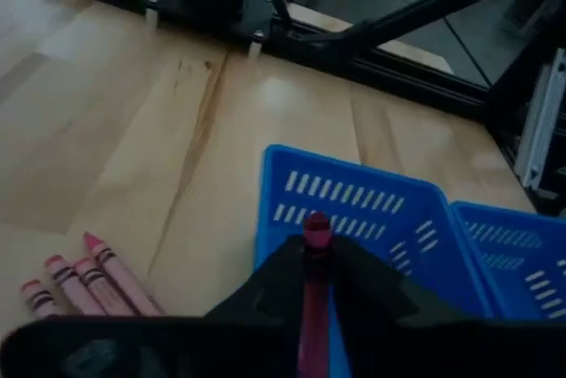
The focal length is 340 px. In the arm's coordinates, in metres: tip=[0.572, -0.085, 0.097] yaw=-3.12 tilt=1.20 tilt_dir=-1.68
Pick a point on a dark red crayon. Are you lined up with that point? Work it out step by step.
Dark red crayon: pixel (313, 289)
Spot straight below the gripper: (319, 251)
Offset right in the picture ≈ -0.003 m
Offset up in the picture ≈ -0.014 m
Picture right, in the arm's axes = (cos(yaw), sin(yaw)) = (cos(-3.12), sin(-3.12)) = (-1.000, -0.022)
Picture up, in the arm's axes = (-sin(yaw), cos(yaw)) = (0.022, -1.000)
Move = offset right × picture right + offset up × picture up = -0.003 × (-1.000, -0.022) + (-0.014) × (0.022, -1.000) = (0.003, 0.014) m
New position = tip + move = (0.572, -0.085) + (0.003, 0.014) = (0.575, -0.071) m
Distance to move = √(0.003² + 0.014²) = 0.014 m
Lined up (within 0.02 m)? 0.014 < 0.02, so yes
